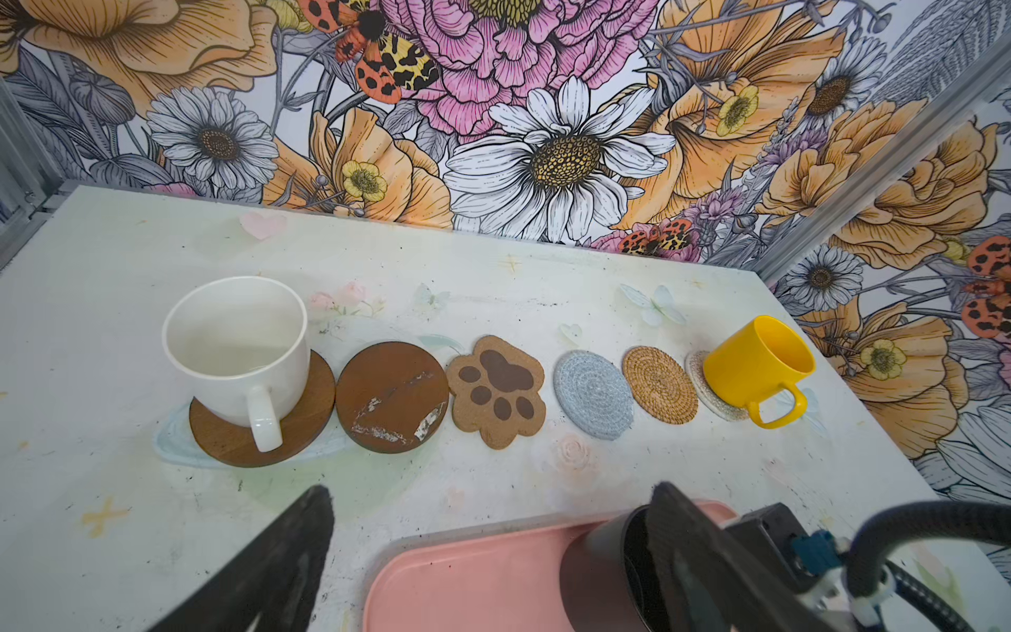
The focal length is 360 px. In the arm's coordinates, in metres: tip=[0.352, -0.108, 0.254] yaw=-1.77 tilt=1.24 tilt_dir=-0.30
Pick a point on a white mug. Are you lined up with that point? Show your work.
White mug: at (233, 330)
Where the gripper would land if it went straight down: (397, 612)
Gap right in the image ≈ -0.161 m
Gap up in the image ≈ 0.154 m
Image right, in the arm's axes = (cos(yaw), sin(yaw)) = (cos(-1.77), sin(-1.77)) = (-0.198, -0.980)
Image up, in the arm's axes = (-sin(yaw), cos(yaw)) = (0.980, -0.198)
Move = gap right × image right + gap up × image up = -0.161 × (-0.198, -0.980) + 0.154 × (0.980, -0.198) = (0.183, 0.127) m
Target = tip + move = (0.352, -0.108) + (0.183, 0.127) = (0.535, 0.019) m
Distance to move = √(0.183² + 0.127²) = 0.223 m
Lined up (within 0.02 m)? 0.223 ≥ 0.02, so no
